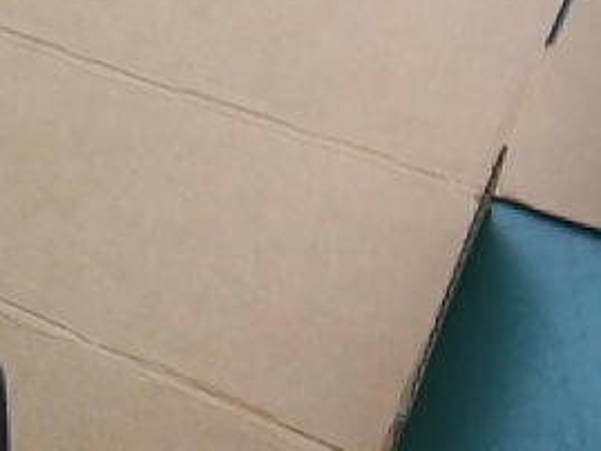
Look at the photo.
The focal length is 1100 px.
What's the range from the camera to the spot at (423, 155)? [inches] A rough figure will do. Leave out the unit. 15
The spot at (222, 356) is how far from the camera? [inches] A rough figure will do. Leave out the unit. 15
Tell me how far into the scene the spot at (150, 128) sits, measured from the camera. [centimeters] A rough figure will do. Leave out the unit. 41
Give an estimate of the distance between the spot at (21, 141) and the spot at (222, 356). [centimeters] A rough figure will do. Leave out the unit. 12
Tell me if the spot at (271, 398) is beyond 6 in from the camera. yes
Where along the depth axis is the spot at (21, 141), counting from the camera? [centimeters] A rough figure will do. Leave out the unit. 43
